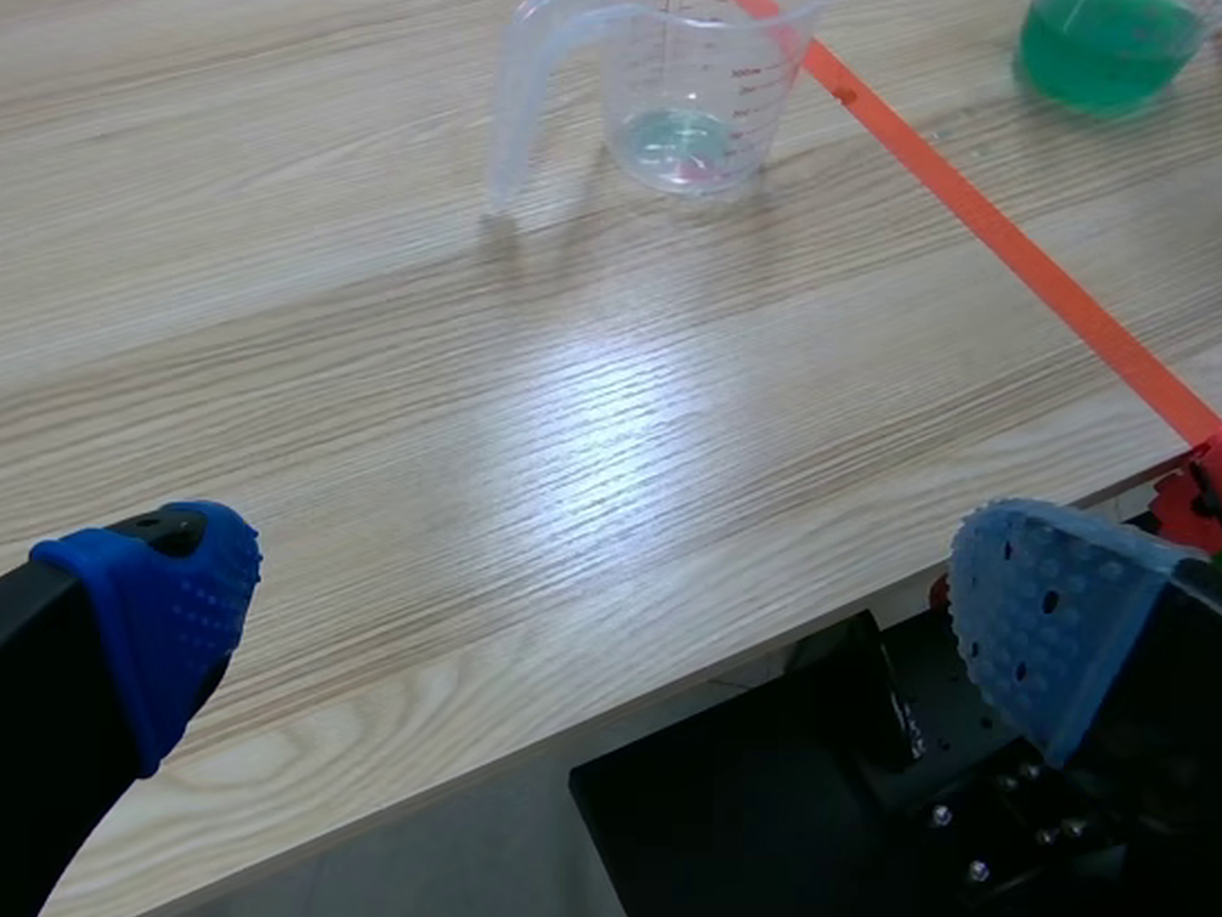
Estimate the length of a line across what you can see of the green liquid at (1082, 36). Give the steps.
Real span ≈ 7.2 cm
Opposite edges: (1026, 18), (1179, 69)
Apparent span = √((1179 − 1026)² + (69 − 18)²) = 161 px
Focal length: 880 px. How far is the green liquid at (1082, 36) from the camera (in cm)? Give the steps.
Distance from the camera = focal length × real span / apparent span = 880 × 7.2 / 161 = 39.4 cm
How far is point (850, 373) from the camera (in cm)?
33.4
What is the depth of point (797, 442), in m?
0.318
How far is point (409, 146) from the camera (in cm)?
40.0
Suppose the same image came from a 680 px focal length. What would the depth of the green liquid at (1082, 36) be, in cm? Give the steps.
Distance from the camera = focal length × real span / apparent span = 680 × 7.2 / 161 = 30.4 cm
